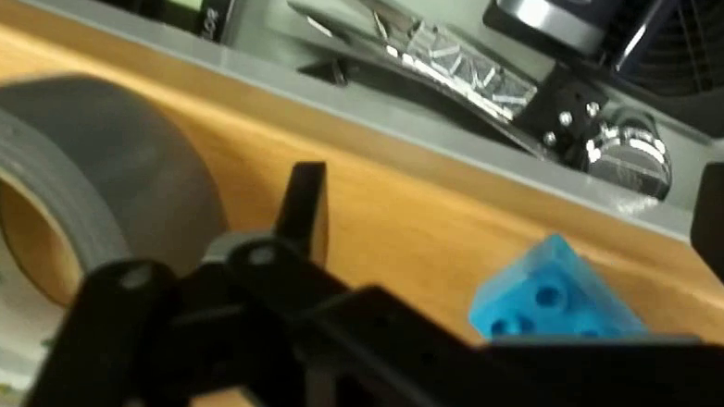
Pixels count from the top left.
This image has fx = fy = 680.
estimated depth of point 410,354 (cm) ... 8.5
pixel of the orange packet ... not in the image
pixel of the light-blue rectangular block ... 554,297
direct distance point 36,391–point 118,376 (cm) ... 1.0
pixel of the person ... no person visible
